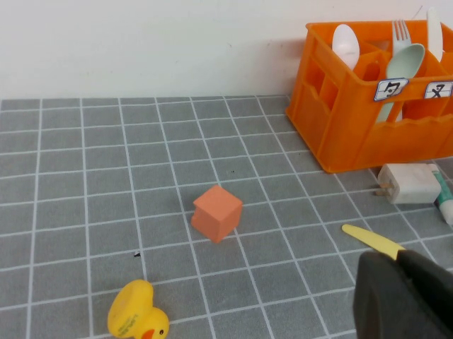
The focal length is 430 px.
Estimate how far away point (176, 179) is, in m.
0.518
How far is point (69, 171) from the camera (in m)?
0.508
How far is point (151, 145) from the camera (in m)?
0.560
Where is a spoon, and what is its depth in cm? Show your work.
Pixel: (345, 44)
Endpoints: (334, 32), (358, 56)
Size in the image = sqrt((358 - 334)^2 + (56 - 32)^2) = 34 px
True size: about 4.2 cm
Depth = focal length * true size / size in the image = 430 * 4.2 / 34 = 53.1 cm
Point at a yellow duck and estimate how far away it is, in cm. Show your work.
Pixel: (132, 317)
Endpoints: (110, 309), (160, 309)
Size in the image = 160 - 110 = 50 px
True size: about 4.2 cm
Depth = focal length * true size / size in the image = 430 * 4.2 / 50 = 36.1 cm
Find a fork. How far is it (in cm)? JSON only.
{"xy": [400, 32], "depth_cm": 55.0}
